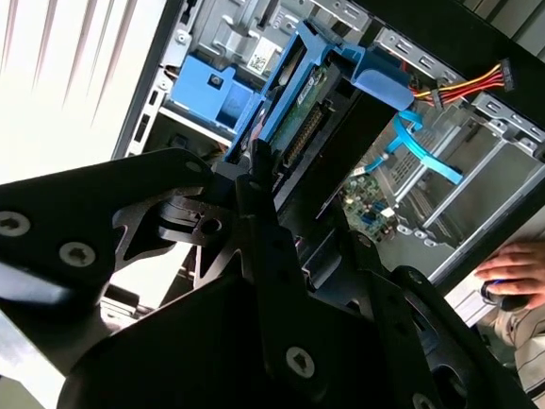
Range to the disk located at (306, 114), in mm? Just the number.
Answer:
142
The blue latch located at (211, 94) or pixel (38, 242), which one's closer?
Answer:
pixel (38, 242)
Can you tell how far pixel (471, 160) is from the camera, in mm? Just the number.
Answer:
449
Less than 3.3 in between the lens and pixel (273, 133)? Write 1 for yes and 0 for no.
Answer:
0
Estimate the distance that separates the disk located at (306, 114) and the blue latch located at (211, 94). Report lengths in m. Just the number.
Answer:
0.17
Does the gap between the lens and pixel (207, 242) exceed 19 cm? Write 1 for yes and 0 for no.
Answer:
0
